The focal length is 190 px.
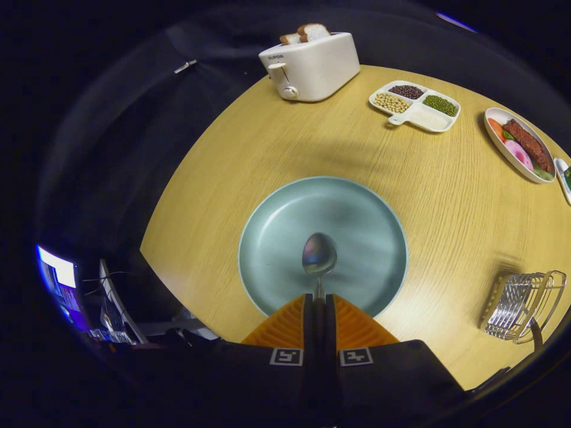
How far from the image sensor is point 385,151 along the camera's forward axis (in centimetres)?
25.4

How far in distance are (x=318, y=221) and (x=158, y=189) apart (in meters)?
0.82

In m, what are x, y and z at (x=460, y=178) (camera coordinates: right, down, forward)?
(0.245, -0.065, 0.191)

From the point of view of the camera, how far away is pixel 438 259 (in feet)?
0.57

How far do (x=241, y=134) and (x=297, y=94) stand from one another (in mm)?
155

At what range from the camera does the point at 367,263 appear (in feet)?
0.68

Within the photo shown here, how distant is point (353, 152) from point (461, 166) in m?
0.17

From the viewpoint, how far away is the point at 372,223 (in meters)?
0.22

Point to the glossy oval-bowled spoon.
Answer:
(319, 254)

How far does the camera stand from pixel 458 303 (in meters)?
0.14

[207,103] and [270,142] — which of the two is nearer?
[270,142]

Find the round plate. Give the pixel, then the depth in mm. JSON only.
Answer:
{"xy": [269, 237], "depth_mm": 267}

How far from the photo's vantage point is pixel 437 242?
0.18 metres

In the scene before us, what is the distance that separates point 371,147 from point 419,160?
3.07 inches

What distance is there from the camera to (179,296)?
1.038ft

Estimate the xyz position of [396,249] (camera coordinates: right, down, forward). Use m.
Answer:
(0.123, 0.046, 0.189)

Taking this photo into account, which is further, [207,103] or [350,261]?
[207,103]

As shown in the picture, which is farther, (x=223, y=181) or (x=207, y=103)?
(x=207, y=103)

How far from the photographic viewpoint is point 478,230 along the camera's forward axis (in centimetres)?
15.8
